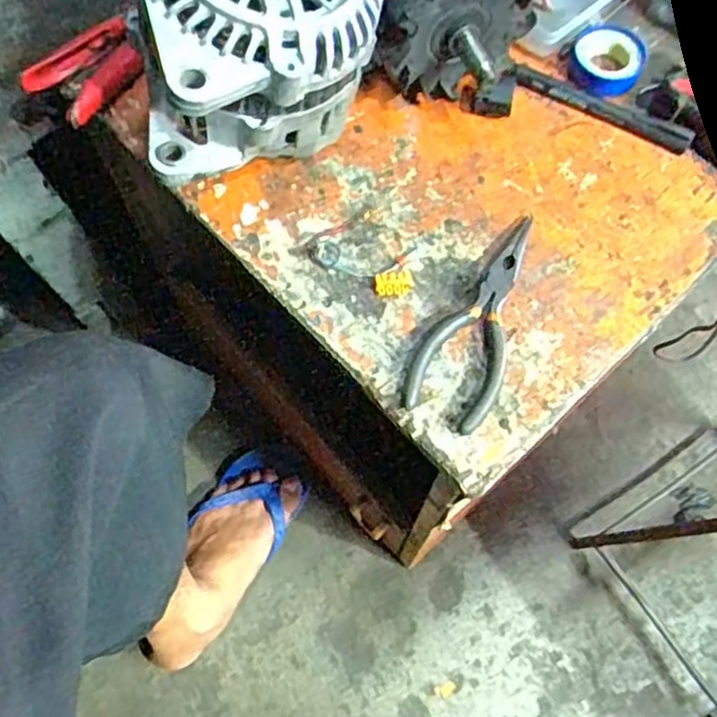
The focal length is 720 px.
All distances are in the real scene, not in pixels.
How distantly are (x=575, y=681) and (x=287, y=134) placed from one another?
0.703 m

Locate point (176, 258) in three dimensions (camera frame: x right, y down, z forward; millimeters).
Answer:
(-197, -108, 783)

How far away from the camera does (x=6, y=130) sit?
56.6cm

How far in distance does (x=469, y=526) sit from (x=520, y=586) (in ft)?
0.302

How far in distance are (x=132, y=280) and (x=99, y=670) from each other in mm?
442

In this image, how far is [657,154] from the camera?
1.632ft

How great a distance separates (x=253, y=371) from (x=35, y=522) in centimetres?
54.9

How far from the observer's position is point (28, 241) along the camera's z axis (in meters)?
0.677

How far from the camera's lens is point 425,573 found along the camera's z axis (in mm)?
870

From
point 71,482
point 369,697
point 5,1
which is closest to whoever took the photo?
point 71,482

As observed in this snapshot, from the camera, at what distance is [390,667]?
0.831 meters

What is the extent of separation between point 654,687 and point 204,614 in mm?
519

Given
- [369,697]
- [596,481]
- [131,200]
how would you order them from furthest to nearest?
[596,481]
[369,697]
[131,200]

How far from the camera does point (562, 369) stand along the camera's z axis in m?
0.438

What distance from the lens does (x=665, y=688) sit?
82.9 cm

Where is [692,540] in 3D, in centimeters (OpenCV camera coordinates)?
(41.1, 22.4, 88.6)

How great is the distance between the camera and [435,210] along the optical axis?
0.483 m

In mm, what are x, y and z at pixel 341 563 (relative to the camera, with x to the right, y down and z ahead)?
(-21, 247, 872)

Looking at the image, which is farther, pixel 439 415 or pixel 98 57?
pixel 98 57

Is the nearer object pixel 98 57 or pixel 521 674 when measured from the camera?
pixel 98 57

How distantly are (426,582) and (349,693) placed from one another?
152 mm

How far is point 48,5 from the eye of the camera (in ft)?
1.701

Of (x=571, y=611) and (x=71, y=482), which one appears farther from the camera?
(x=571, y=611)
